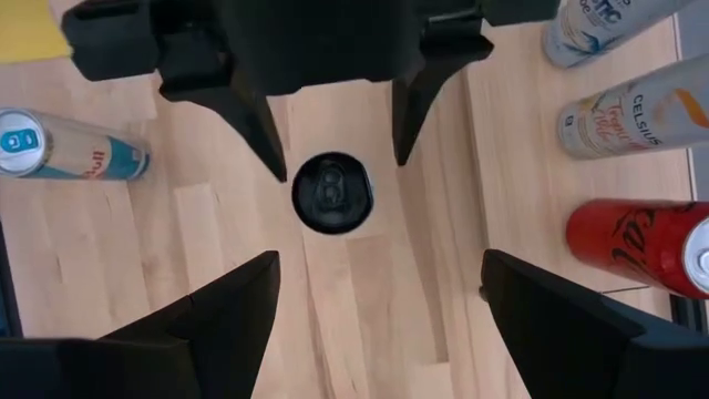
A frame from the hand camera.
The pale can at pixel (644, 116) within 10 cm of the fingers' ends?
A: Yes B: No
B
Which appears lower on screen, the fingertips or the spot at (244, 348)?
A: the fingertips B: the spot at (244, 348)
B
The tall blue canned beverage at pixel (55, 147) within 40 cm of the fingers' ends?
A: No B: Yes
B
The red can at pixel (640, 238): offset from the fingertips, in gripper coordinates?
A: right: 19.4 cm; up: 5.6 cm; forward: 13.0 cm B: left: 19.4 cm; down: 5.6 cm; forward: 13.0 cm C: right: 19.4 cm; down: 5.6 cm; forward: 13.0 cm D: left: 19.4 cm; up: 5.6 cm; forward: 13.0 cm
C
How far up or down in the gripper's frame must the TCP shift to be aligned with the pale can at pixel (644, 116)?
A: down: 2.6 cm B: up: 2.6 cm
B
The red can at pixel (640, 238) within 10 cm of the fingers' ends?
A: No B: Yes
A
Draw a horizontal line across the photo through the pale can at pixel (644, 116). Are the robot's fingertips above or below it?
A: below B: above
A
